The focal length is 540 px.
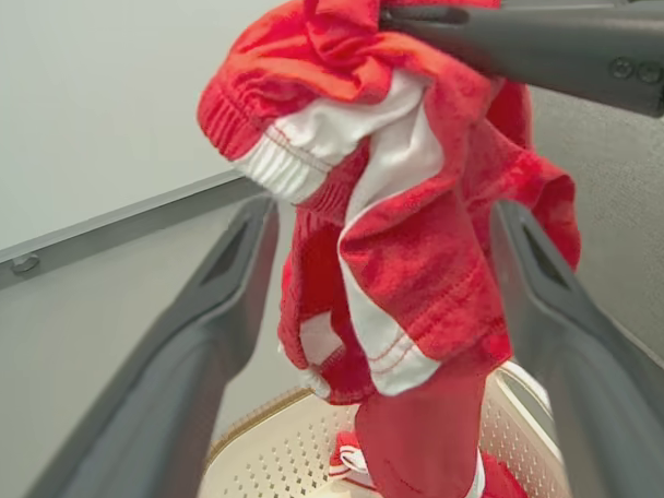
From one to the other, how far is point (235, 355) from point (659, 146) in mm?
483

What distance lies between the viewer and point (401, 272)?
15.2 cm

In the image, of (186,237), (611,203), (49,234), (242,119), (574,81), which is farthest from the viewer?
(186,237)

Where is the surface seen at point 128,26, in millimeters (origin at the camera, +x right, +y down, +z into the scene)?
(-266, -291, 685)

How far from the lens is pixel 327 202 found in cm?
15.3

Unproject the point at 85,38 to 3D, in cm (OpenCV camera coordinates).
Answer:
(-31.4, -26.8, 67.1)

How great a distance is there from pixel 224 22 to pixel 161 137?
0.194m

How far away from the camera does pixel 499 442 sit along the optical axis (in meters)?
0.526

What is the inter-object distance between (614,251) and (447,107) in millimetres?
456

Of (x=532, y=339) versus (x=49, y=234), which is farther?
(x=49, y=234)

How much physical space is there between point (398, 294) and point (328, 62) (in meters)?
0.067

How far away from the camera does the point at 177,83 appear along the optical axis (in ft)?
2.494

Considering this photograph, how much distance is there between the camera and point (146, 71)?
0.732 metres

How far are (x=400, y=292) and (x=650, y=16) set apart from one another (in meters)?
0.094

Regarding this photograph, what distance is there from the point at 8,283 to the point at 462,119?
90.5 cm

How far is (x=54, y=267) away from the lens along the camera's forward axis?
87.5cm

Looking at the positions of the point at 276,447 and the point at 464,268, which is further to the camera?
the point at 276,447

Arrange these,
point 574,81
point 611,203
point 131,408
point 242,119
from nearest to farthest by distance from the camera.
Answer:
1. point 131,408
2. point 574,81
3. point 242,119
4. point 611,203

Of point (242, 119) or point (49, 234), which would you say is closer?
point (242, 119)

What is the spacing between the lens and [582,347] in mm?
76

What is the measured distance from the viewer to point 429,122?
135mm

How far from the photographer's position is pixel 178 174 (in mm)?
850

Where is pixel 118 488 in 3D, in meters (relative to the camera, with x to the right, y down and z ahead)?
(-0.023, 0.026, 0.062)
